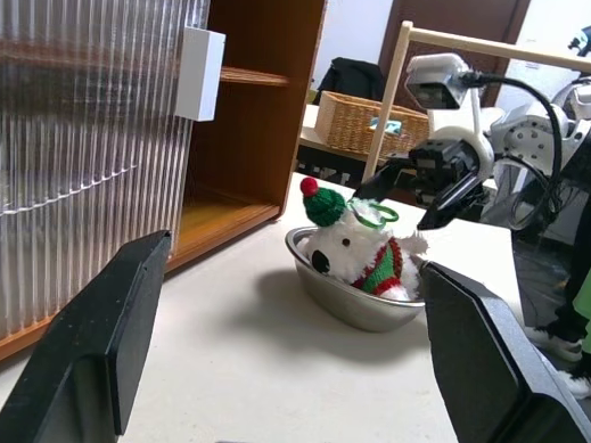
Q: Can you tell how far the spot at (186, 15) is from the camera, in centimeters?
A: 27.1 cm
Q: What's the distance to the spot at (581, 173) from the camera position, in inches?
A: 15.6 in
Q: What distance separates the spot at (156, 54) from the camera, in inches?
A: 10.2 in
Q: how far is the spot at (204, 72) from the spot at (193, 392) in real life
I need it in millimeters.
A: 190 mm
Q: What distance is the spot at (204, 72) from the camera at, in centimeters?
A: 27.2 cm
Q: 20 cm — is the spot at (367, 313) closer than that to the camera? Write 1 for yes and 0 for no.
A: 0
